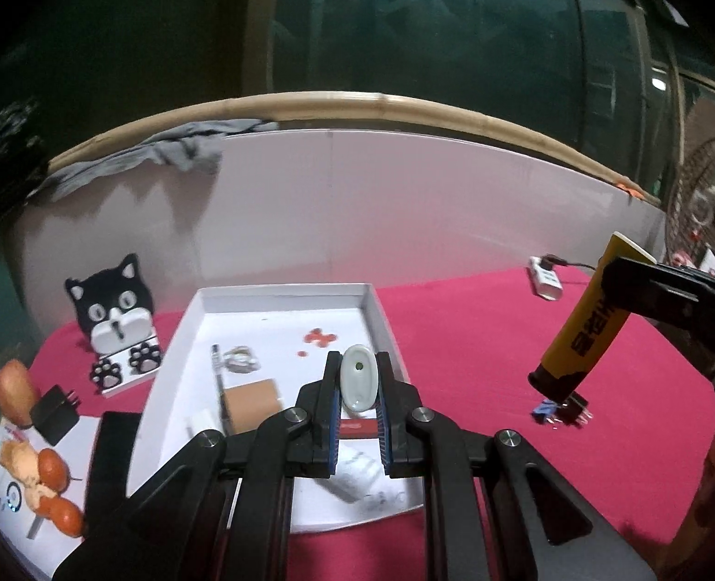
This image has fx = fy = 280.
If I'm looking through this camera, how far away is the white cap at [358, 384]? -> 3.6in
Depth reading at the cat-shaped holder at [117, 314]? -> 10.8in
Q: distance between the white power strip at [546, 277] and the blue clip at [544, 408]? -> 12.3in
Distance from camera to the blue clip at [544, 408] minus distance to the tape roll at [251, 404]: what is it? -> 1.5in
